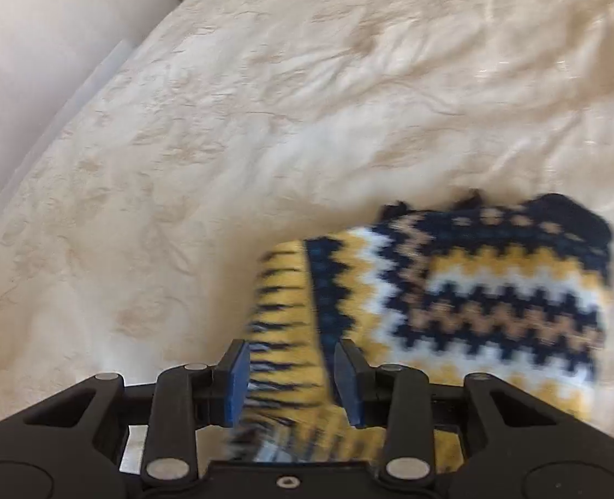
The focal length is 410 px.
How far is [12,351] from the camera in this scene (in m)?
0.340

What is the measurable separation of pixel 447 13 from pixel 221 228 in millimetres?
360

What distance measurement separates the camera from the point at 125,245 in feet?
1.221

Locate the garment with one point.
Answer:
(476,302)

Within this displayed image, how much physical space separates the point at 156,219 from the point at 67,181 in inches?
7.76

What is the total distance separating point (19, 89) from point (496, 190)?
4.649 feet

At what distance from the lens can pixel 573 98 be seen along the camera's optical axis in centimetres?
28.2

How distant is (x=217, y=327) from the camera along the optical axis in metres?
0.296

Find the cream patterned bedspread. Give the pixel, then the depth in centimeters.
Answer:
[285, 89], 41.4 centimeters

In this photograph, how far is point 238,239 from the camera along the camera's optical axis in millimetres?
331

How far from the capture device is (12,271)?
41.5 centimetres

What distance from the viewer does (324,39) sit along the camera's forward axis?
1.457ft

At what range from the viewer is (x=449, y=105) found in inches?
12.83

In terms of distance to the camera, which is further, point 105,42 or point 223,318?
point 105,42

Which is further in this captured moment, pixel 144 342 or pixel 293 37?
pixel 293 37

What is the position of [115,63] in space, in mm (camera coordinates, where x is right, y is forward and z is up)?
(-710, 1289, 703)

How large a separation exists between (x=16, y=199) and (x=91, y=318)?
0.312m

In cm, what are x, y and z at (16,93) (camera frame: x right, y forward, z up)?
(-95.9, 102.3, 52.6)
